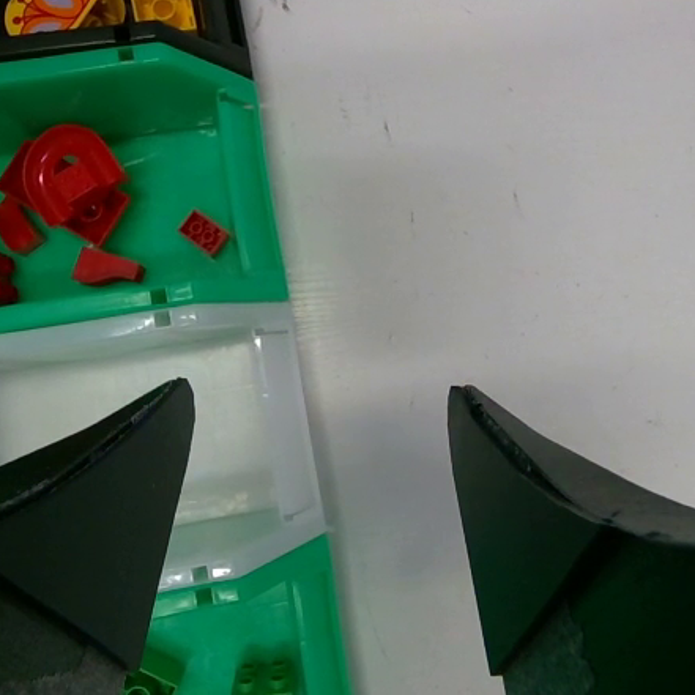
Query: For the green container at 243,175, the stationary target, which direction must the white bin at 79,413 be moved horizontally in the image?
Result: Right
Query: For the green container at 243,175 to reach the white bin at 79,413, which vertical direction in the image does it need to move?
Result: Down
